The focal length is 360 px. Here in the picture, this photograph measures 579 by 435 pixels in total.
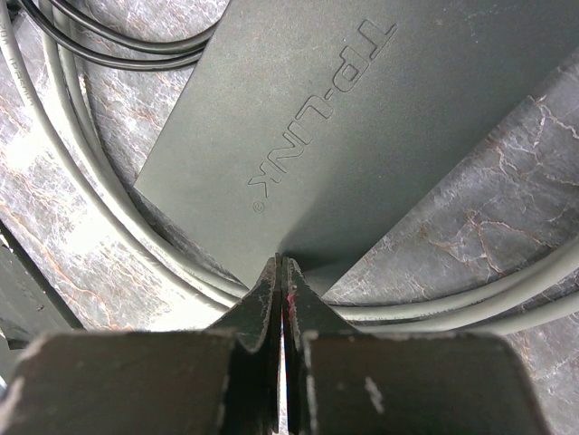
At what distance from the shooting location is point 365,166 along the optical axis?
0.127 meters

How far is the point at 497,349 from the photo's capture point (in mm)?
34

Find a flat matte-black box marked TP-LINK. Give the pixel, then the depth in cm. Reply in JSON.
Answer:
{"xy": [362, 118], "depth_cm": 12.2}

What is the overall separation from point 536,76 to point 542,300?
0.096 metres

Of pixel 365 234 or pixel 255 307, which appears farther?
pixel 365 234

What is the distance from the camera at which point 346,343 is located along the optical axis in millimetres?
34

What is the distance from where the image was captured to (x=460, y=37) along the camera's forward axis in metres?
0.105

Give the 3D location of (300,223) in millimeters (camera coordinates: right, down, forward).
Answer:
(5, 2, 143)

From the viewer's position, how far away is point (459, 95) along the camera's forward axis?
110mm

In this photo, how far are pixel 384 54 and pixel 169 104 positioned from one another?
10.9 cm

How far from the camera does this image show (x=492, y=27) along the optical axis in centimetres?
10.2

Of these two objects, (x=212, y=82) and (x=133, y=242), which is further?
(x=133, y=242)

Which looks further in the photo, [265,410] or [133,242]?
[133,242]

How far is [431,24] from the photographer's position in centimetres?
10.6

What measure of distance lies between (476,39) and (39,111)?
0.191 meters

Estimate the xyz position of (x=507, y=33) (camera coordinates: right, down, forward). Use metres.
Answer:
(0.064, -0.054, 0.102)

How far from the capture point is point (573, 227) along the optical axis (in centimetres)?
13.7

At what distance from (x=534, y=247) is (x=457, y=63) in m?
0.085
